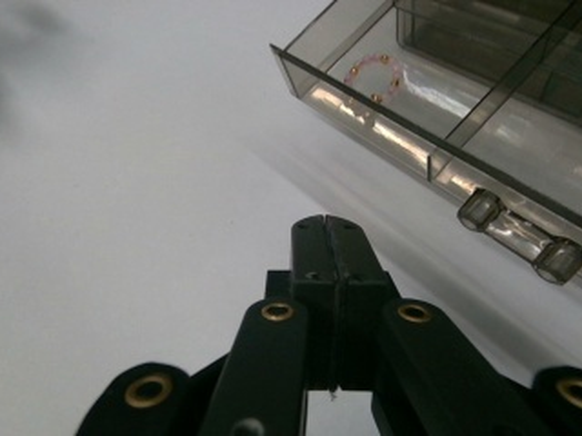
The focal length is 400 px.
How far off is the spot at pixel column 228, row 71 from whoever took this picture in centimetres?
25.0cm

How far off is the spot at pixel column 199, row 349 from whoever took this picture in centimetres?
17.0cm

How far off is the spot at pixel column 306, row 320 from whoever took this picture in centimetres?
6.9cm

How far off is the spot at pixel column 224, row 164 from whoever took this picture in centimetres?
21.5cm

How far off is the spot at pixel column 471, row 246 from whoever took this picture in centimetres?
16.2cm

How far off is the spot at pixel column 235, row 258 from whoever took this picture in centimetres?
18.6cm

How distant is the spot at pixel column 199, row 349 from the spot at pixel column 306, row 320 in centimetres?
11.6cm

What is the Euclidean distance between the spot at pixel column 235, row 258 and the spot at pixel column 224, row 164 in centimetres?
5.7cm

